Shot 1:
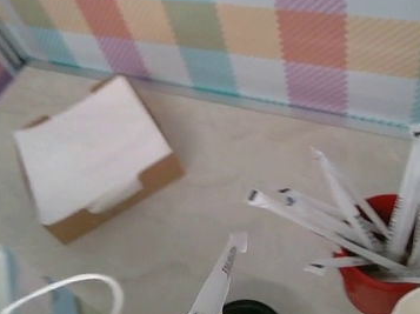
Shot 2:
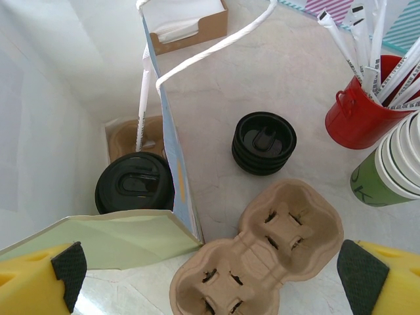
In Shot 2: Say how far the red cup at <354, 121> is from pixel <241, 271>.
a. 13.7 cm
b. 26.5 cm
b
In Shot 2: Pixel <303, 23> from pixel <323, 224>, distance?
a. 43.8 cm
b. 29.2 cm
a
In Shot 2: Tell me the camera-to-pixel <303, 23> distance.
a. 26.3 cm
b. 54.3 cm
b
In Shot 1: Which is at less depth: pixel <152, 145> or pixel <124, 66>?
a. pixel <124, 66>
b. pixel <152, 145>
b
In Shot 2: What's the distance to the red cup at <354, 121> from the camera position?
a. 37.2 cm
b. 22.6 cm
a
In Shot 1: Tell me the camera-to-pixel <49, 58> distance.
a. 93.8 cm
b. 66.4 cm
a
